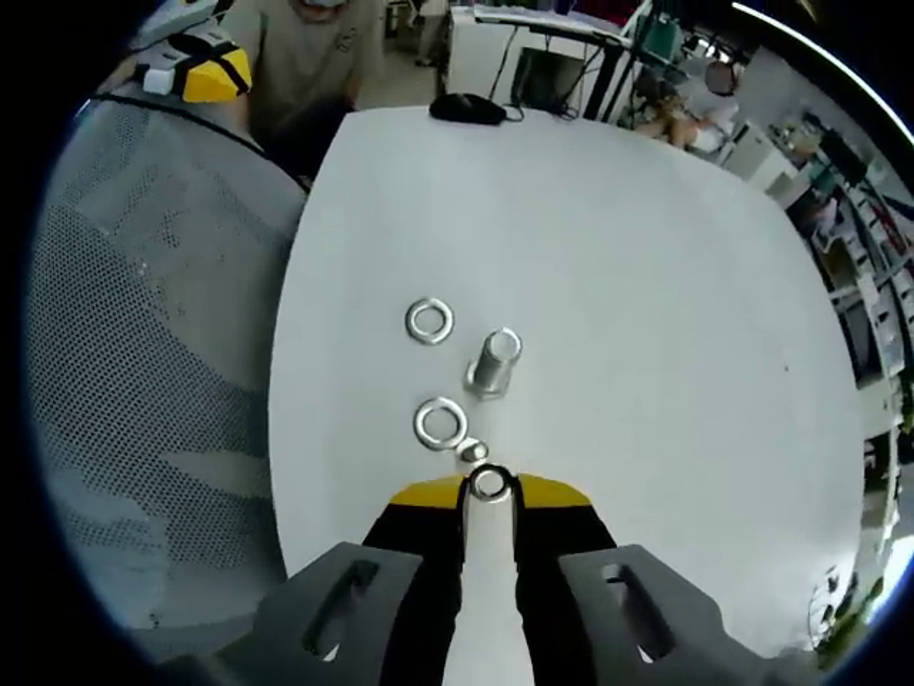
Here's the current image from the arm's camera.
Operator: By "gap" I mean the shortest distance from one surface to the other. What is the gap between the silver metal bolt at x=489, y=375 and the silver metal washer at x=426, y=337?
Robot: Approximately 0.027 m
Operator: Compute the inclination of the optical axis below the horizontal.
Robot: Approximately 67 degrees
